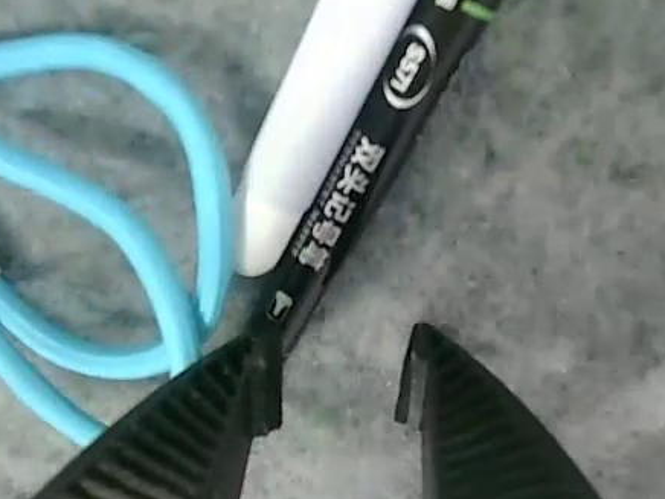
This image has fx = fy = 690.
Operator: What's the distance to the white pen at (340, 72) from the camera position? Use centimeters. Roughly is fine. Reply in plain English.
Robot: The white pen at (340, 72) lies at roughly 11 cm from the camera.
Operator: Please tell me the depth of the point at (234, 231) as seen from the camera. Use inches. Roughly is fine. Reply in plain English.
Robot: From where the picture was taken, the point at (234, 231) is about 5 in away.
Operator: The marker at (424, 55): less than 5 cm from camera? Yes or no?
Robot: No
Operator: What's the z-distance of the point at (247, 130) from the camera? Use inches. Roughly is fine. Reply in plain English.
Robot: In camera coordinates, the point at (247, 130) has a depth of 5 in.
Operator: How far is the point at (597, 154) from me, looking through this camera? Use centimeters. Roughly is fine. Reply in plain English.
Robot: The estimated depth of the point at (597, 154) from the camera is 12 cm.
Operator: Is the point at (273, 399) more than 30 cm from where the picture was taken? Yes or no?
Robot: No
